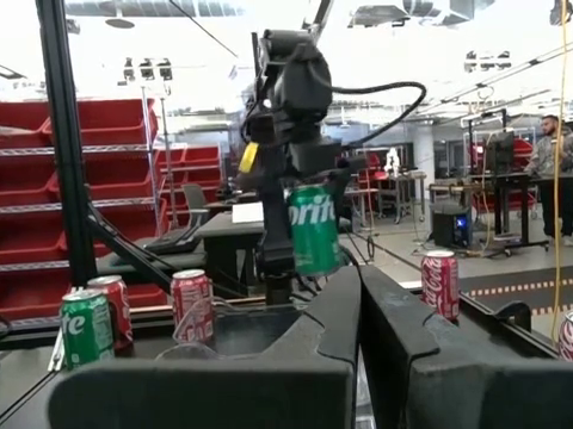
The distance from the camera to the spot at [30, 156] is 239 cm.
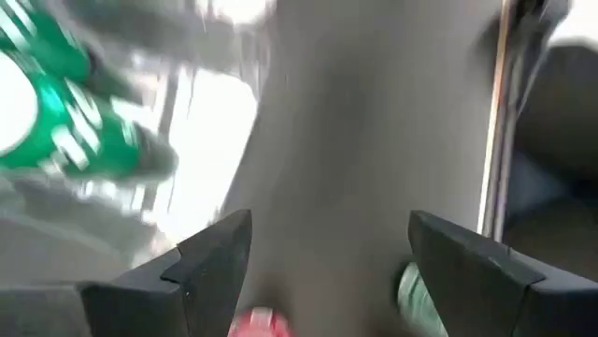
The distance from the camera to the spot at [243, 13] is 31 cm.
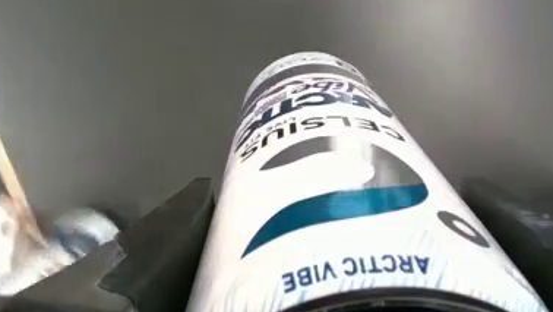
The distance from the camera to the spot at [477, 112] is 30 cm.
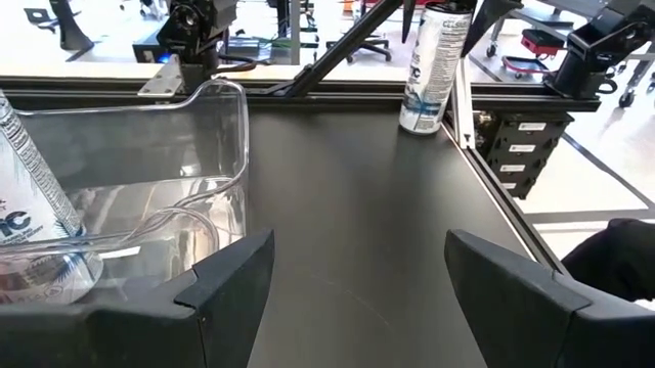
The distance from the camera to the spot at [172, 92] is 48 cm.
